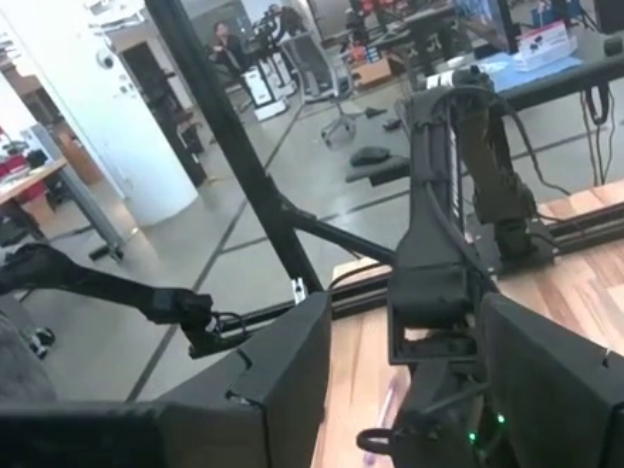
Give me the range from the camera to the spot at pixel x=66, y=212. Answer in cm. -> 504.2 centimeters
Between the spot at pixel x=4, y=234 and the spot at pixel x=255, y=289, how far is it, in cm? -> 238.5 centimeters
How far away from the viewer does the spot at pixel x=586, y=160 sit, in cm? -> 255.9 centimeters
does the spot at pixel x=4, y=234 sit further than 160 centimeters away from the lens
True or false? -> true
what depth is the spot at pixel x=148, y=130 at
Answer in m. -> 4.368 meters
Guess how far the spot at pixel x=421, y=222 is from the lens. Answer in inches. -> 15.0 inches
